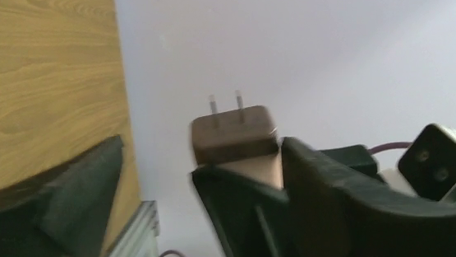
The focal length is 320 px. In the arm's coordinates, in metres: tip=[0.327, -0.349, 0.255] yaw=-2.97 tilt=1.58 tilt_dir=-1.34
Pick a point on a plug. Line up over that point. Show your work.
Plug: pixel (237, 140)
Spot straight below the gripper: (201, 142)
Offset right in the picture ≈ 0.002 m
Offset up in the picture ≈ 0.001 m
Picture right, in the arm's axes = (cos(yaw), sin(yaw)) = (cos(-2.97), sin(-2.97)) = (-0.985, -0.171)
Picture up, in the arm's axes = (-sin(yaw), cos(yaw)) = (0.171, -0.985)
Move = offset right × picture right + offset up × picture up = 0.002 × (-0.985, -0.171) + 0.001 × (0.171, -0.985) = (-0.002, -0.001) m
Goal = tip + move = (0.327, -0.349) + (-0.002, -0.001) = (0.325, -0.350) m
Distance to move = √((-0.002)² + (-0.001)²) = 0.002 m
Lined up already (within 0.02 m)? 0.002 < 0.02, so yes
